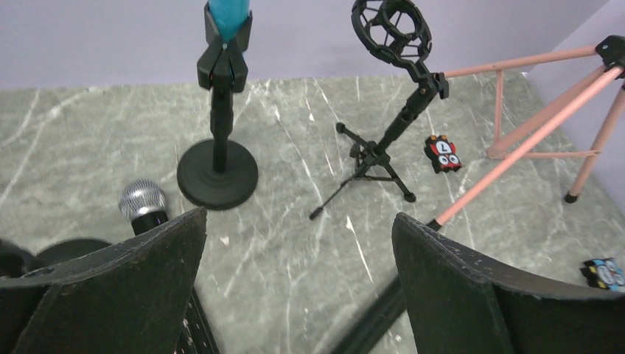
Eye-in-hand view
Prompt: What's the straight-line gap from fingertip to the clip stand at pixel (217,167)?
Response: 30.3 cm

